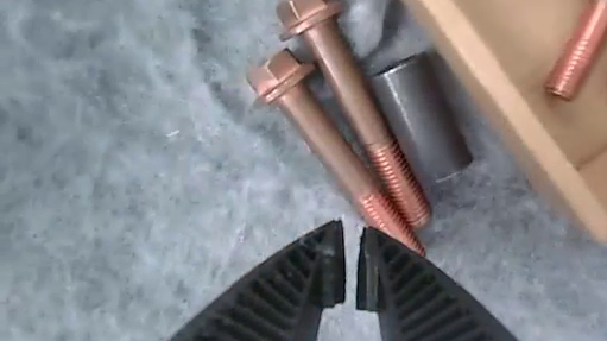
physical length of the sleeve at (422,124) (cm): 3.6
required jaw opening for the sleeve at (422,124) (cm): 1.8
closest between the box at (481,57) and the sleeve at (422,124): box
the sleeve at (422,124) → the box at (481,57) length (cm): 3.6
